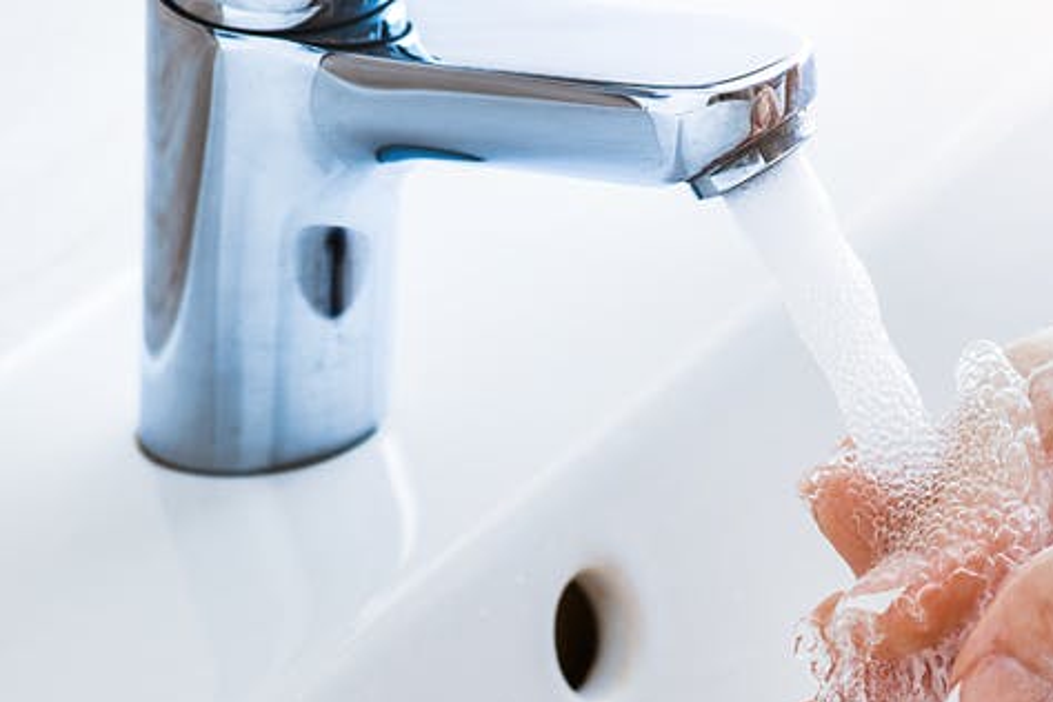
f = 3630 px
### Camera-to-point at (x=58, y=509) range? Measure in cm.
69.3

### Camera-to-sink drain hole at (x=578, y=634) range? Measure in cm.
73.5

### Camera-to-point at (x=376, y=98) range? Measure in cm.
65.1

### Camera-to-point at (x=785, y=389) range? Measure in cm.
77.7

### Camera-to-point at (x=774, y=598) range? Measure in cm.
77.7

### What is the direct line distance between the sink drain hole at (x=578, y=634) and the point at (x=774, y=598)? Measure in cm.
5.7

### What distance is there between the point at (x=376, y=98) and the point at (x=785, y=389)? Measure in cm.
15.3

